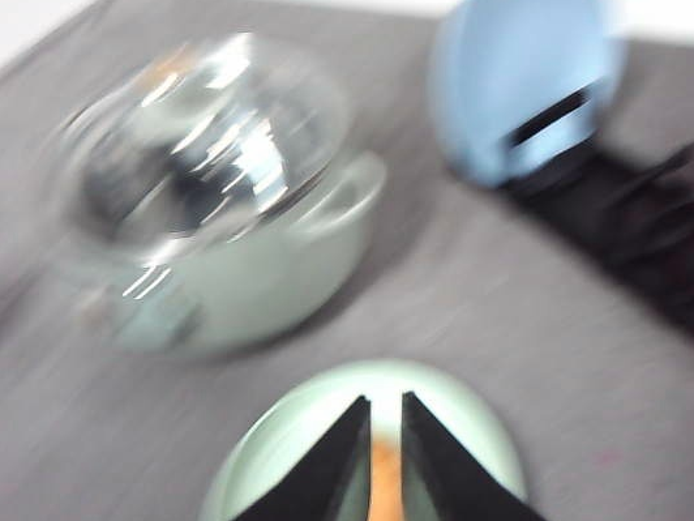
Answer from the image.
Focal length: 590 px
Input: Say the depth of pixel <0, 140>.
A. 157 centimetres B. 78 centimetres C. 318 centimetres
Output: B.
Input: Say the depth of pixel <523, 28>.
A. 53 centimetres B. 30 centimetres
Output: A.
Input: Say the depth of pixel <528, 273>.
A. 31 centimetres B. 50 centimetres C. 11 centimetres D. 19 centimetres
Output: B.
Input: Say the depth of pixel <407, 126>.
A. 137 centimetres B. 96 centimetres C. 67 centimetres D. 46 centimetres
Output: C.
